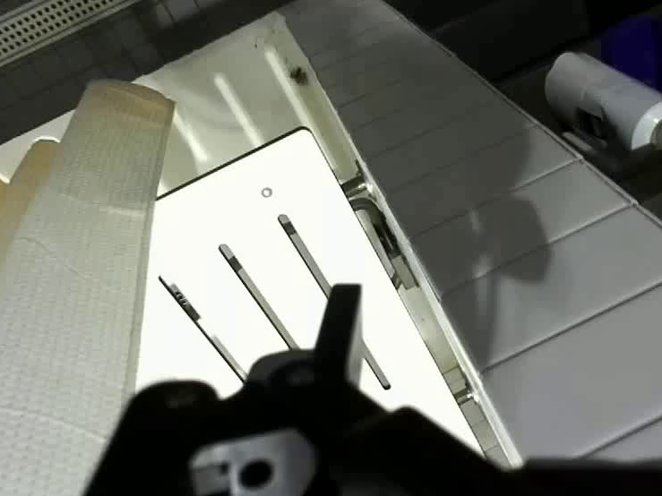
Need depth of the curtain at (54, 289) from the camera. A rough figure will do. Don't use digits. six hundred sixty-three millimetres
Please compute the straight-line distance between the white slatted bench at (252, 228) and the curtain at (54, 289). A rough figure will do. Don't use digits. three hundred three millimetres
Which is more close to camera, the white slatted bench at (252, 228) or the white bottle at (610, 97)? the white bottle
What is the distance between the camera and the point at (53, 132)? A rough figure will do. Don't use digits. one thousand three hundred millimetres
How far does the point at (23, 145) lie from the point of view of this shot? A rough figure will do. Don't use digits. one thousand three hundred six millimetres
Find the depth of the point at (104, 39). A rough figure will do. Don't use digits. one thousand two hundred fifty-nine millimetres
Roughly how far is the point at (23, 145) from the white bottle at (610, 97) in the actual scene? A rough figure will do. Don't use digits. one thousand seventy millimetres
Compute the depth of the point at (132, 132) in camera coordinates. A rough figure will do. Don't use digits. nine hundred eighty-six millimetres
